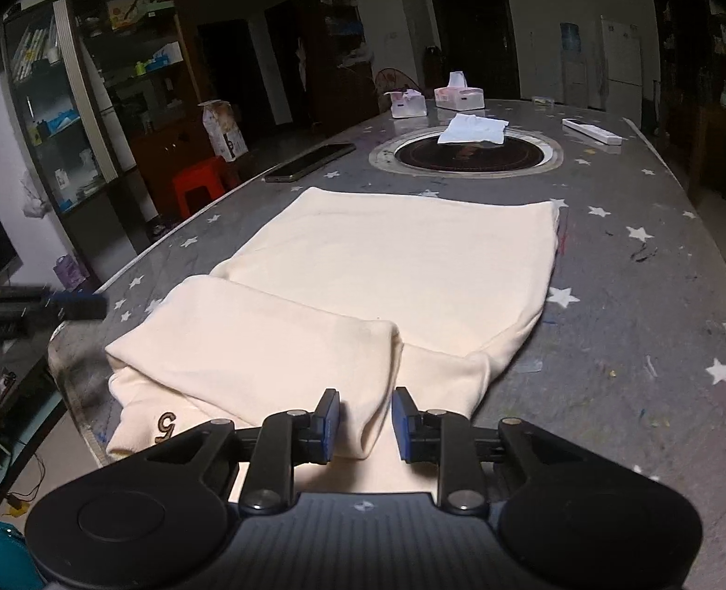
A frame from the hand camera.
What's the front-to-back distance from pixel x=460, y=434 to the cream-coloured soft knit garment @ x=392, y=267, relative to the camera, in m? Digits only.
0.19
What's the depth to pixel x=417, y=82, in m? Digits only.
3.61
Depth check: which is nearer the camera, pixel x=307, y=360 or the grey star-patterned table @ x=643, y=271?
pixel x=307, y=360
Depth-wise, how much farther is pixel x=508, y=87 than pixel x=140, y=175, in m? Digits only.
2.12
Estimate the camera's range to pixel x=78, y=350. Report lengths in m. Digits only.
0.28
